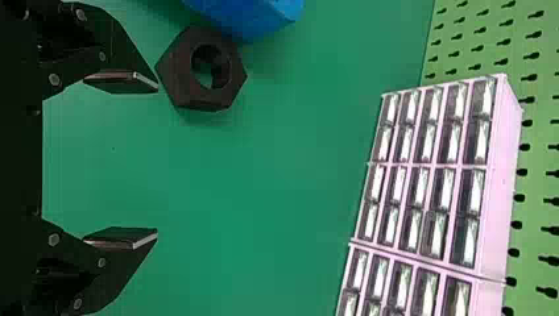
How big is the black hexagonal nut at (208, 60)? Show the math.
True size ≈ 9.4 cm
Edges: (180, 105), (224, 36)
Size in the image = √((224 - 180)² + (105 - 36)²) = 82 px
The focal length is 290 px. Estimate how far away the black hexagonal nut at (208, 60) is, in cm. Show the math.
Distance = focal length × true size / size in the image = 290 × 9.4 / 82 = 33.2 cm
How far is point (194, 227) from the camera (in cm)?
36.0
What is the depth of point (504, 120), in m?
0.478
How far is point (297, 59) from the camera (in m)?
0.472
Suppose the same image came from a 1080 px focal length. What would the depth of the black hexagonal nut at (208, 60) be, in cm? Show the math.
Distance = focal length × true size / size in the image = 1080 × 9.4 / 82 = 123.8 cm
